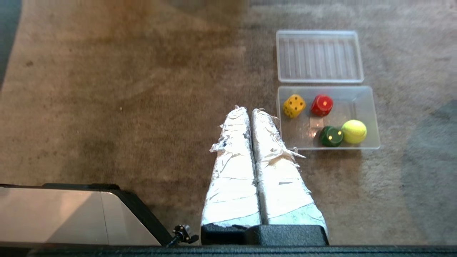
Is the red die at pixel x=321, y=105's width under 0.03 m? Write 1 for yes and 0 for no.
0

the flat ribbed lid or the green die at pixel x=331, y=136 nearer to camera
green die

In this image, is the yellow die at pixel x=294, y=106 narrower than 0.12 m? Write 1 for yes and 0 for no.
1

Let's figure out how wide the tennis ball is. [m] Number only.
0.063

